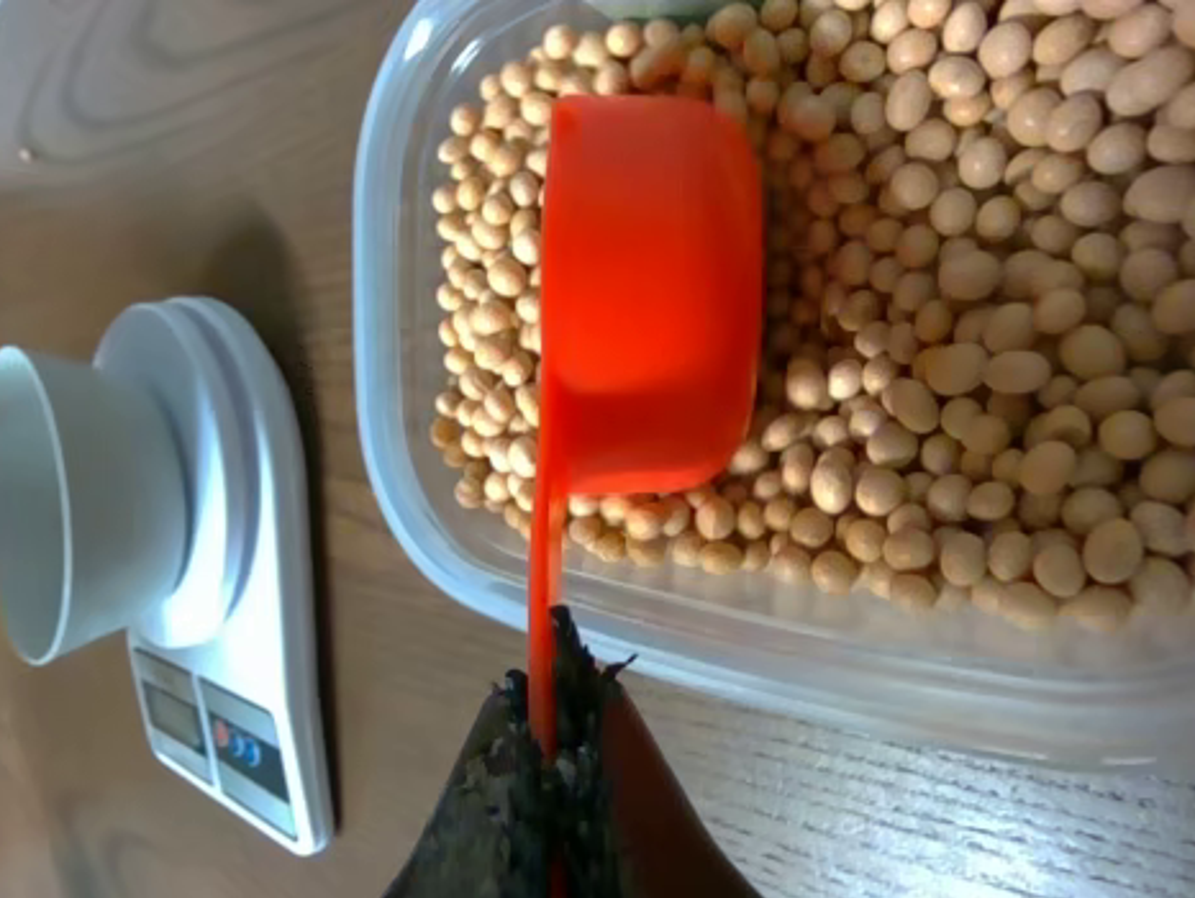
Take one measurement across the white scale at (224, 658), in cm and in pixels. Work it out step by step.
Physical size ≈ 21.9 cm
Edge pixels: (187, 299), (247, 822)
Apparent size = √((247 - 187)² + (822 - 299)²) = 526 px
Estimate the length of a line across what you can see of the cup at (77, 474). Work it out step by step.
Physical size ≈ 10.0 cm
Edge pixels: (58, 358), (104, 634)
Apparent size = √((104 - 58)² + (634 - 358)²) = 280 px
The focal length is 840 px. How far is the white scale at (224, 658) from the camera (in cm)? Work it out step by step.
Distance = focal length · physical size / apparent size = 840 · 21.9 / 526 = 35.0 cm
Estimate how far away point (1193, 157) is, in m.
0.099
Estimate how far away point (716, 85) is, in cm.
13.4
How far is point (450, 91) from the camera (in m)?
0.157
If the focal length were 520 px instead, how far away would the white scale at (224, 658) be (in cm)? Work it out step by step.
Distance = focal length · physical size / apparent size = 520 · 21.9 / 526 = 21.7 cm
